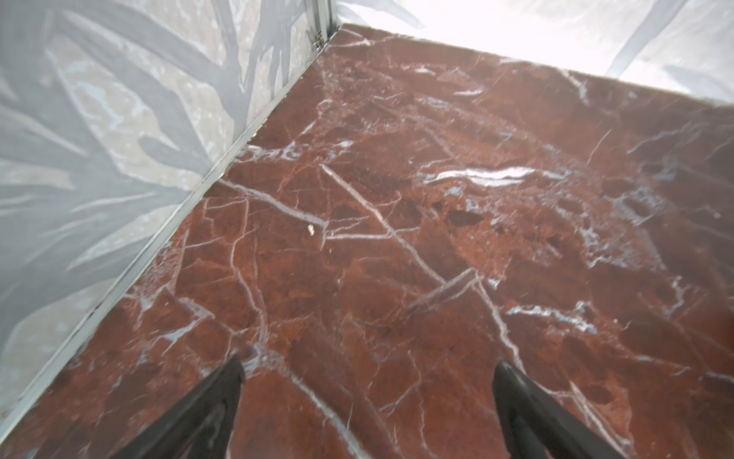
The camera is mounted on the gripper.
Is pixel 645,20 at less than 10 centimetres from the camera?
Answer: no
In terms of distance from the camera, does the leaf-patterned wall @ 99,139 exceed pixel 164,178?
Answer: no
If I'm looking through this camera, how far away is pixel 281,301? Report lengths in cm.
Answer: 17.4 centimetres
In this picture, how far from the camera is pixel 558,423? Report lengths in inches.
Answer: 2.5 inches
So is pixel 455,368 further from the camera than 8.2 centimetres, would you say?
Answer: yes
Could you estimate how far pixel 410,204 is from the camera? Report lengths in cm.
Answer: 21.2 centimetres
